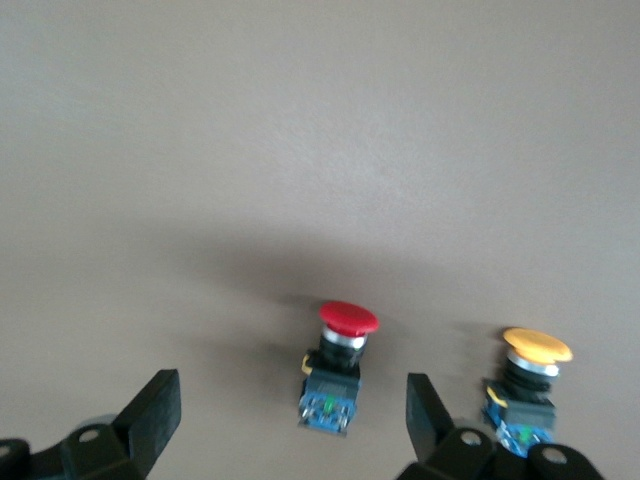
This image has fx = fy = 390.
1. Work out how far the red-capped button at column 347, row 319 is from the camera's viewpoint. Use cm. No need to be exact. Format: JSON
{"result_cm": 25}
